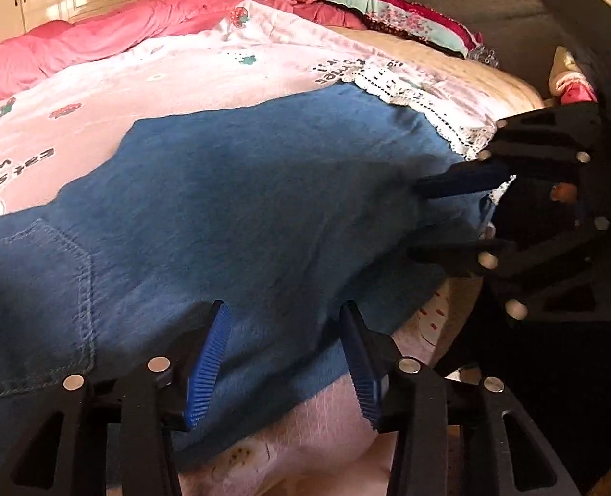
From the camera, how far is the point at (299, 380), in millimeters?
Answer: Roughly 118 mm.
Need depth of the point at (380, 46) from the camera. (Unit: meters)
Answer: Around 0.675 m.
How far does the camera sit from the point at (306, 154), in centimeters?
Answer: It's 19.4 cm away.
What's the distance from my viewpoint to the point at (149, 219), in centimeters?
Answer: Approximately 14.2 cm.
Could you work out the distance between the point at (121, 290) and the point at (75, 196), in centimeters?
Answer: It comes to 8.5 cm.
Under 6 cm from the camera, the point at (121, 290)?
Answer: no
